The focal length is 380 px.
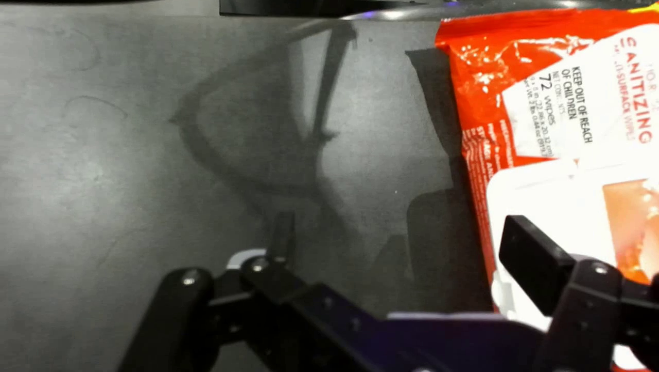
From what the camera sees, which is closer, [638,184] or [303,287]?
[303,287]

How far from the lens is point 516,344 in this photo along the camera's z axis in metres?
0.09

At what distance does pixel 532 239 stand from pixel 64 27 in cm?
24.1

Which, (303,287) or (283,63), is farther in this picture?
(283,63)

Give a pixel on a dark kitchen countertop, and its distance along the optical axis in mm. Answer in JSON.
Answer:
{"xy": [129, 155], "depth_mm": 201}

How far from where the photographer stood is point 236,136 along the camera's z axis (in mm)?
210

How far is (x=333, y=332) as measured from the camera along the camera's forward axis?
81mm

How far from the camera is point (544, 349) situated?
7.4 cm

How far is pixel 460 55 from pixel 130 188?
0.19m

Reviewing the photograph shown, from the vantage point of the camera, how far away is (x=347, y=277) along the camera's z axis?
22.0 centimetres

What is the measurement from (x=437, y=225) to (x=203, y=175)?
0.14 m

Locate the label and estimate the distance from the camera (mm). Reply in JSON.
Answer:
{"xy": [602, 93], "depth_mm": 196}

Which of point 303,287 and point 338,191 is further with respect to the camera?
point 338,191

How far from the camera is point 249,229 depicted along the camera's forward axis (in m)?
0.21

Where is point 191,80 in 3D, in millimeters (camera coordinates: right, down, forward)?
(-75, -58, 206)

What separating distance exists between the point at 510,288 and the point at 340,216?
0.09m

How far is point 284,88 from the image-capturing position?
0.704 ft

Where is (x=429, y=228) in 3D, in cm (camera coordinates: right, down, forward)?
(6.0, 2.6, 22.8)

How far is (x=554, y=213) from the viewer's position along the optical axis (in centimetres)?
19.4
